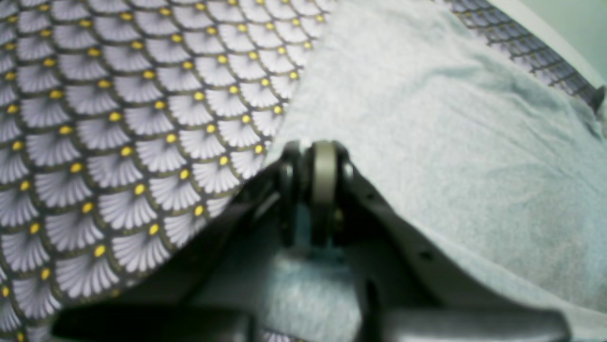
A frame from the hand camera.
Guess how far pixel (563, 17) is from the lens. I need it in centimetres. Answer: roughly 44.1 centimetres
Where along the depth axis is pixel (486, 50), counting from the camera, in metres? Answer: roughly 0.326 metres
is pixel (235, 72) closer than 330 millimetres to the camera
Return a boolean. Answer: true
